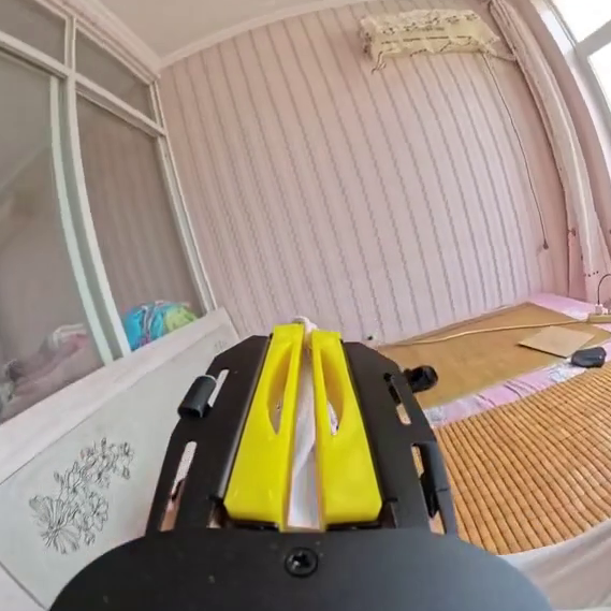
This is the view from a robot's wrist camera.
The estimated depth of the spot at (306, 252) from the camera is 2097 millimetres.
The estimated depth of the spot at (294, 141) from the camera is 1983 millimetres.
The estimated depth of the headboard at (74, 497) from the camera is 585 millimetres.
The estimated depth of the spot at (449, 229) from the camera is 1968 millimetres.
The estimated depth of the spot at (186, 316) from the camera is 1777 millimetres.
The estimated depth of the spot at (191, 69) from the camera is 1935 millimetres.
